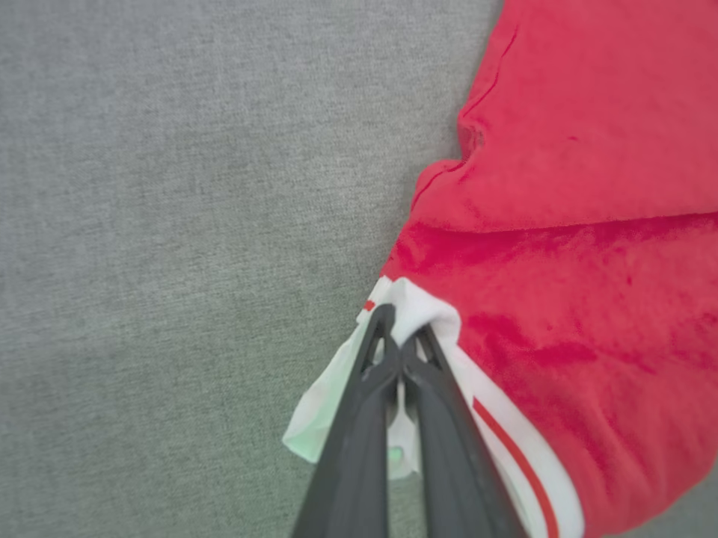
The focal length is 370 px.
Question: Estimate how far from the lens the point at (102, 233) is.
A: 0.147 m
B: 0.071 m
C: 0.305 m
Answer: A

Question: Estimate how far from the lens the point at (265, 294) is.
A: 0.268 m
B: 0.147 m
Answer: B

Question: Estimate how far from the lens the point at (378, 77) is.
A: 0.324 m
B: 0.161 m
Answer: B

Question: Estimate how far from the lens the point at (13, 279) is.
A: 0.144 m
B: 0.335 m
C: 0.219 m
D: 0.094 m
Answer: A

Question: Estimate how far from the lens the point at (600, 76) is.
A: 0.157 m
B: 0.081 m
Answer: A

